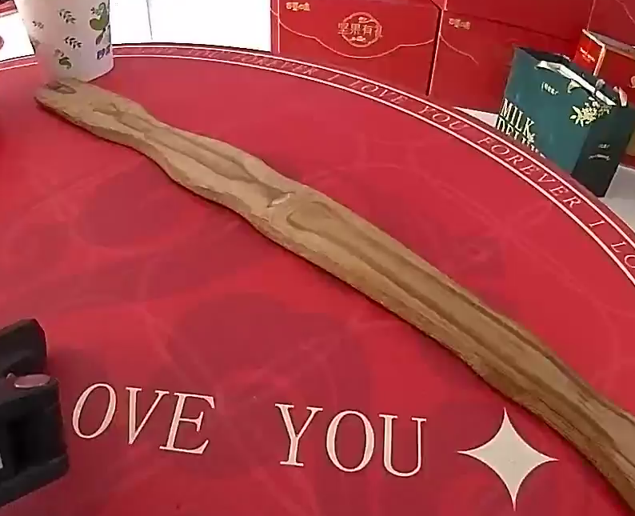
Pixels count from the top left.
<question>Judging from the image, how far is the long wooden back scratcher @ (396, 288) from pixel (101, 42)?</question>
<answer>Roughly 27.5 centimetres.</answer>
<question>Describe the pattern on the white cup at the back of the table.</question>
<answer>The cup has a pattern of green leaves on a white background.</answer>
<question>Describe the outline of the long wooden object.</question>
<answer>It is long and narrow with wavy, uneven edges.</answer>
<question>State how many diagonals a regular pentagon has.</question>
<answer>A regular pentagon has five diagonals.</answer>
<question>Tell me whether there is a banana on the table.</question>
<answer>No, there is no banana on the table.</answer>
